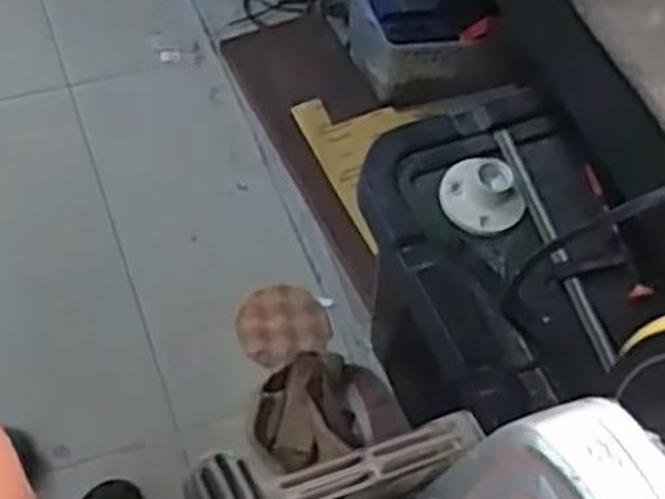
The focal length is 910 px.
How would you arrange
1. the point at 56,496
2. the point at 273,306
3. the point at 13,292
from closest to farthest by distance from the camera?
the point at 56,496 → the point at 273,306 → the point at 13,292

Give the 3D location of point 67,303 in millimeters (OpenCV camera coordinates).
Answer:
(-407, 83, 1370)

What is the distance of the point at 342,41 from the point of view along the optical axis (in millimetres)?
1486

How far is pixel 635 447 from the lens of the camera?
304 millimetres

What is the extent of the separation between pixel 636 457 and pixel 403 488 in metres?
0.08

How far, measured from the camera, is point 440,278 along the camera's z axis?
0.86 metres

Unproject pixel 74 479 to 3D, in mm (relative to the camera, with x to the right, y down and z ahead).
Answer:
(-313, 278, 1067)

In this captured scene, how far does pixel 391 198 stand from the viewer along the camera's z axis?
896 millimetres

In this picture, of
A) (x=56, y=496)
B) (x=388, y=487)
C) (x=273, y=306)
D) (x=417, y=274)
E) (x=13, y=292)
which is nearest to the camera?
(x=388, y=487)

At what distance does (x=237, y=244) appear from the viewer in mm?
1282

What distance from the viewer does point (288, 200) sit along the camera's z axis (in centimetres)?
132.0

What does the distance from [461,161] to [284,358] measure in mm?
410

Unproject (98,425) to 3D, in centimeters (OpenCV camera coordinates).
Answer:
(-36.0, 27.0, 135.8)

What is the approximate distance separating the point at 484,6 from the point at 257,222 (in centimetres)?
44.2

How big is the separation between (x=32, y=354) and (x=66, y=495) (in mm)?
350

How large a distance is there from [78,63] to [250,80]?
31.5 centimetres

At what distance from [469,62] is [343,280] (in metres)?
0.37

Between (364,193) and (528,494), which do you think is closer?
(528,494)

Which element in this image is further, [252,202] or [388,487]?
[252,202]

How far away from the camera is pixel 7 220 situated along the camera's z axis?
4.436 ft

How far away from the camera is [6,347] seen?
4.406 feet

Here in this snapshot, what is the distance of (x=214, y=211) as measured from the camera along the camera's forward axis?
1.31 meters

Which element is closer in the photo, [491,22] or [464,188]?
[464,188]
